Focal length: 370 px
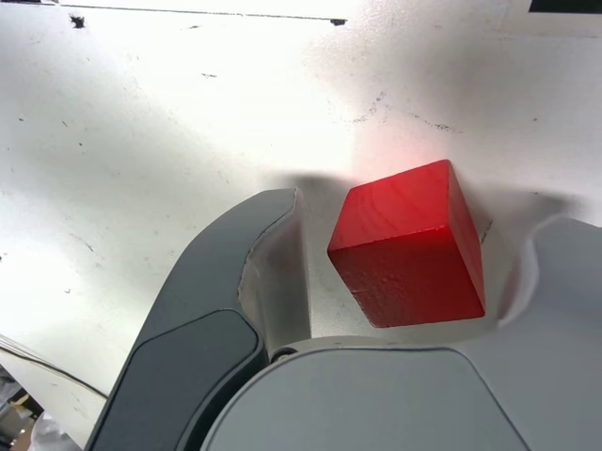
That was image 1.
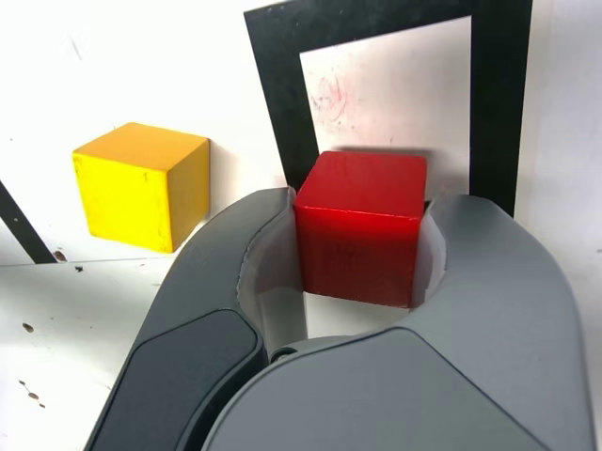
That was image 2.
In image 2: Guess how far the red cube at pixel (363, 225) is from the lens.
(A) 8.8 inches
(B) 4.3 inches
(B) 4.3 inches
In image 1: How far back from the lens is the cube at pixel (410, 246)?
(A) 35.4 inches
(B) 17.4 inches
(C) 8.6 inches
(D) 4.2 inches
(D) 4.2 inches
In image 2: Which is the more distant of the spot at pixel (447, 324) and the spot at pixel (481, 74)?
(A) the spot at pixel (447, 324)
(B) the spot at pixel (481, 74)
(B) the spot at pixel (481, 74)
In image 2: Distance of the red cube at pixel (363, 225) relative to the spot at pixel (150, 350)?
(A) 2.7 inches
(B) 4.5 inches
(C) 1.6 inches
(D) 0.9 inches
(A) 2.7 inches
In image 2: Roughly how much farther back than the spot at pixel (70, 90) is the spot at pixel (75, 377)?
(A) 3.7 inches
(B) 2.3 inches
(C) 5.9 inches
(C) 5.9 inches
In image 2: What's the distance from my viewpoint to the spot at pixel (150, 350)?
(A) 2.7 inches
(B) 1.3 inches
(A) 2.7 inches
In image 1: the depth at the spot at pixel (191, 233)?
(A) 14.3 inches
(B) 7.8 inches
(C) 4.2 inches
(B) 7.8 inches
